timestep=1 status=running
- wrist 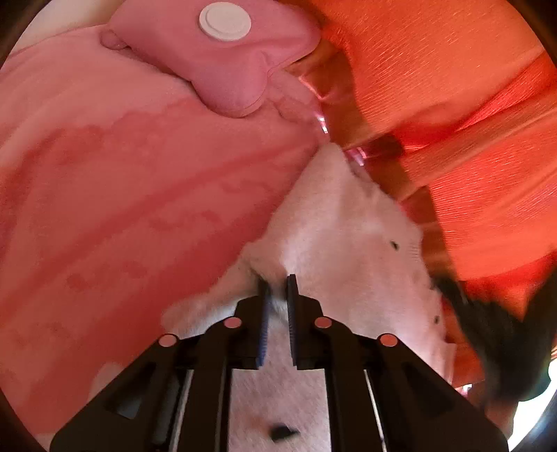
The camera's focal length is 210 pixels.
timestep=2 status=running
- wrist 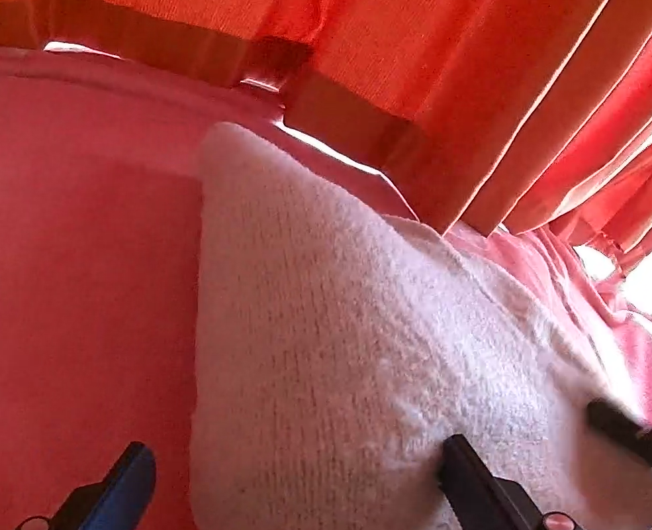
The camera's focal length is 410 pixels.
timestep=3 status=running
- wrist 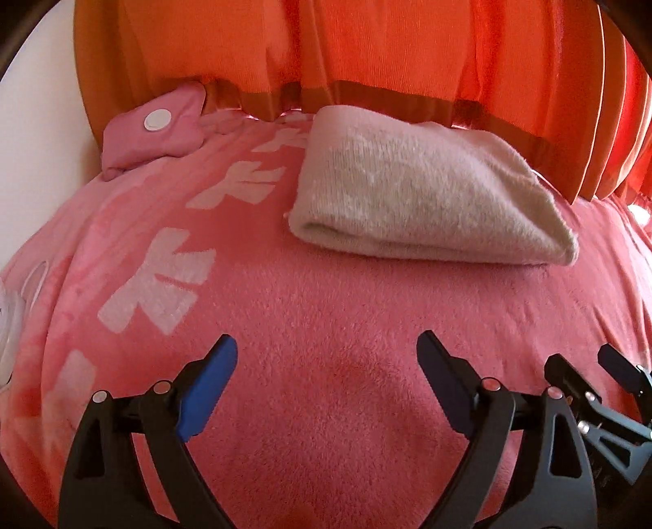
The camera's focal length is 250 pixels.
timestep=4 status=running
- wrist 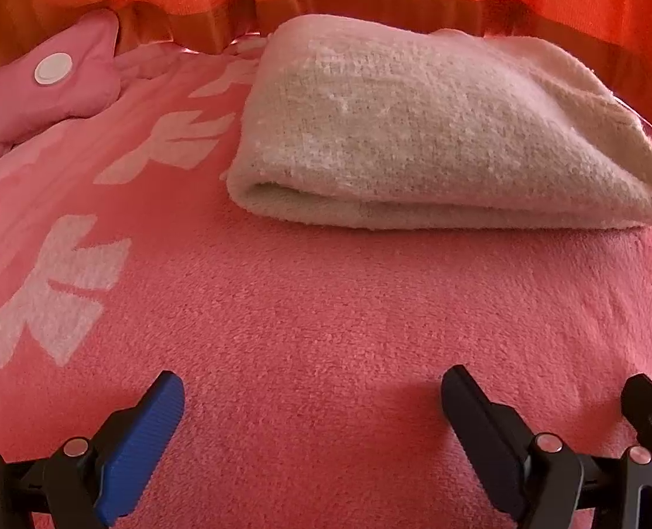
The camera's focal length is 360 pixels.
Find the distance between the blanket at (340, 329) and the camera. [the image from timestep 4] 13.0 cm
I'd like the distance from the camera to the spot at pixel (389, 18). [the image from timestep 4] 36.8 cm
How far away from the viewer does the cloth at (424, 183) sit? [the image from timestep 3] 14.2 cm
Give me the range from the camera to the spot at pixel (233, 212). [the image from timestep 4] 17.4 cm
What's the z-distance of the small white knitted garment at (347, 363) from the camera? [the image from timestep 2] 11.4 cm
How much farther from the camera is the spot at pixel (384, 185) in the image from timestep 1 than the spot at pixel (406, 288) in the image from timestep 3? 9.8 cm
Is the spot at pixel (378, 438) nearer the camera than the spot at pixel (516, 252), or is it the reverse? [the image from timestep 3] The spot at pixel (378, 438)
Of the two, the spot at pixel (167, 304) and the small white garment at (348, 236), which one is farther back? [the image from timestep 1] The small white garment at (348, 236)
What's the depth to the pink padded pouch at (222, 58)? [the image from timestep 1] 13.1 cm
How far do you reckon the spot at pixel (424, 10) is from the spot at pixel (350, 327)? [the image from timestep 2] 33.0 cm
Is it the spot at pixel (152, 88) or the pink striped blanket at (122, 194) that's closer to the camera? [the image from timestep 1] The pink striped blanket at (122, 194)
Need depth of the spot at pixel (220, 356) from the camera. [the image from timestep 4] 12.2 cm
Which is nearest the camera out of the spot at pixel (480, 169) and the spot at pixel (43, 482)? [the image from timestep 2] The spot at pixel (43, 482)
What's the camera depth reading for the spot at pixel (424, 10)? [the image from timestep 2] 31.4 cm
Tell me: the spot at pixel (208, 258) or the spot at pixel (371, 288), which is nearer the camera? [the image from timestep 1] The spot at pixel (208, 258)
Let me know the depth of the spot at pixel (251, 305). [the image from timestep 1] 9.3 cm
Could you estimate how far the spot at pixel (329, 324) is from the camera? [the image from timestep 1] 7.6 cm
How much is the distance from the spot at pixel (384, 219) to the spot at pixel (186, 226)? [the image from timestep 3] 16.7 cm
